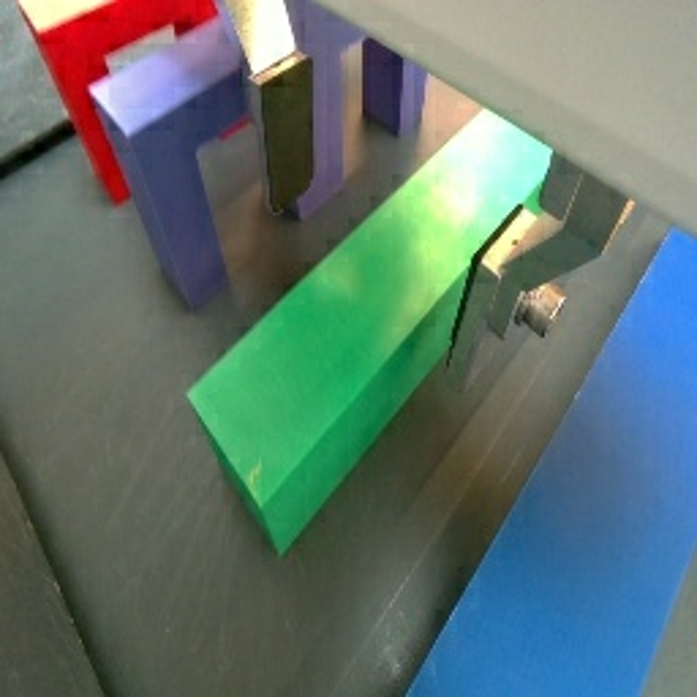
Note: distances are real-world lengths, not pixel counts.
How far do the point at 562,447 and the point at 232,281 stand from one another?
0.469 ft

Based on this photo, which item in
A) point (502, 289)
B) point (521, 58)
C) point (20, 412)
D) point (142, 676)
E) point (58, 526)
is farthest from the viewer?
point (20, 412)

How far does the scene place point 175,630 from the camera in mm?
133

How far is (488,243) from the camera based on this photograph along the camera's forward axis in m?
0.107

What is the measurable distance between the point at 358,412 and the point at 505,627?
59 millimetres

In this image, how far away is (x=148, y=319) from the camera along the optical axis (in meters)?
0.188

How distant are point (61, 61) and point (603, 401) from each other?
225mm

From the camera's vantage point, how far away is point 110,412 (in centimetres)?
16.8

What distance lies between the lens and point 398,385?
151 millimetres

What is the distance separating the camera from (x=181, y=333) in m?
0.184

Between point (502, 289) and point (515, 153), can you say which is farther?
point (515, 153)

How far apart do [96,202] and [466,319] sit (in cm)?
20.2

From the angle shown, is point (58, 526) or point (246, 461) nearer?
point (246, 461)

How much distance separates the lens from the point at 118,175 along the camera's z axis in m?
0.215

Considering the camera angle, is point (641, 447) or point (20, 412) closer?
point (641, 447)

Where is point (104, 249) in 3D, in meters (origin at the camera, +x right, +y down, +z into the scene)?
(-0.115, -0.038, 0.207)

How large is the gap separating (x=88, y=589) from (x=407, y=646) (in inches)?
4.11

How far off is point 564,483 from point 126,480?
145 mm

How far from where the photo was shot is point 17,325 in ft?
0.617

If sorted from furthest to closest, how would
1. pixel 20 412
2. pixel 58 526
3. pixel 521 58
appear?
pixel 20 412
pixel 58 526
pixel 521 58

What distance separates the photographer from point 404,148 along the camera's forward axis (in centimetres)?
23.6

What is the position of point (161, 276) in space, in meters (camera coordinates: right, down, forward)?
(-0.084, -0.026, 0.199)

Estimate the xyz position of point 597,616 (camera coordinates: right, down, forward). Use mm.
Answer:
(61, 47, 99)
